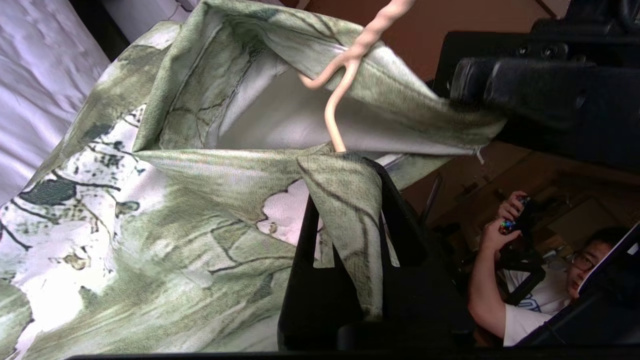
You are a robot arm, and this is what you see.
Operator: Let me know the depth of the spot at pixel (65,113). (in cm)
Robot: roughly 56.2 cm
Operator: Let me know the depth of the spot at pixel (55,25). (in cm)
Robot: roughly 70.2 cm
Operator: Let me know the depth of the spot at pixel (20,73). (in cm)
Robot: roughly 54.7 cm
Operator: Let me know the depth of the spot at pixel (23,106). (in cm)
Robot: roughly 50.7 cm
